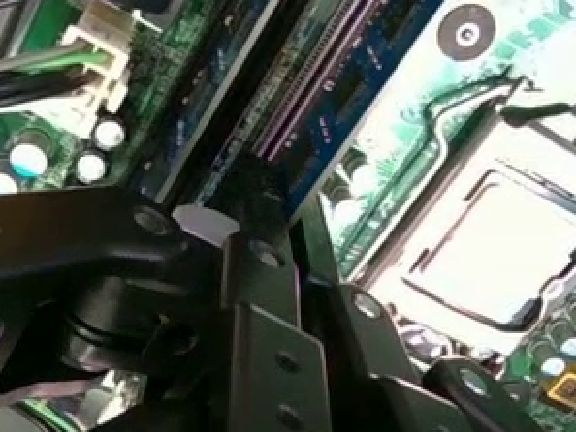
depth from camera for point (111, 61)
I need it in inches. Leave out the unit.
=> 5.4
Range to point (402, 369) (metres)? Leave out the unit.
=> 0.116
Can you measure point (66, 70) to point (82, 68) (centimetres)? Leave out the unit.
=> 0.4
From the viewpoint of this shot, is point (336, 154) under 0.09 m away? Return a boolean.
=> False
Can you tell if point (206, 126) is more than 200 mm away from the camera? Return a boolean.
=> False
